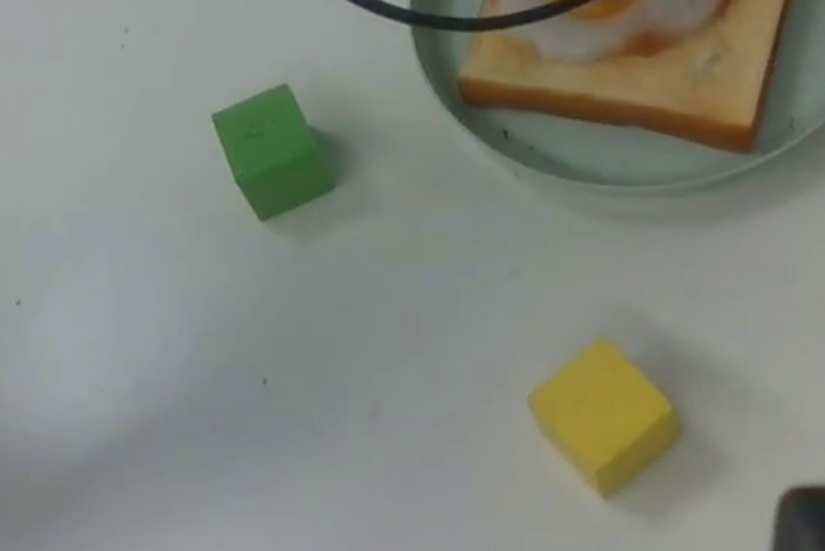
Prompt: With respect to the yellow block at column 603, row 407, does the toast at column 686, row 93 appear down or up in the frame?
Response: up

Prompt: Is the yellow block at column 603, row 407 over 7 centimetres wide?
Response: nope

Prompt: left or right: which way should the toast at column 686, row 93 move to be centred horizontally in the shot?
Response: left

